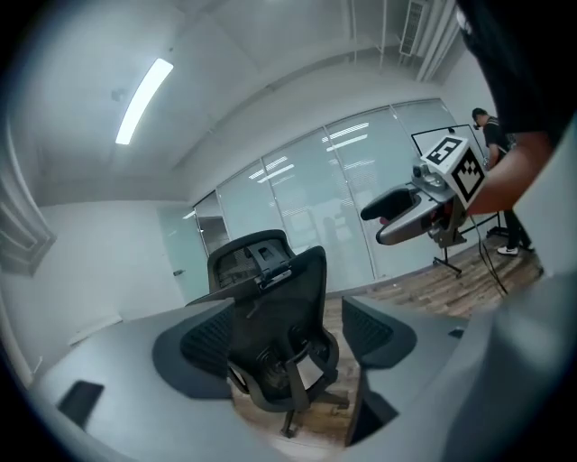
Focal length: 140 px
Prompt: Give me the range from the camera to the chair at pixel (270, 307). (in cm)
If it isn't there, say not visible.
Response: 39

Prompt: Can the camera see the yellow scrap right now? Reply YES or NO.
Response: NO.

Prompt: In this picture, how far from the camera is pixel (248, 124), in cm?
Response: 196

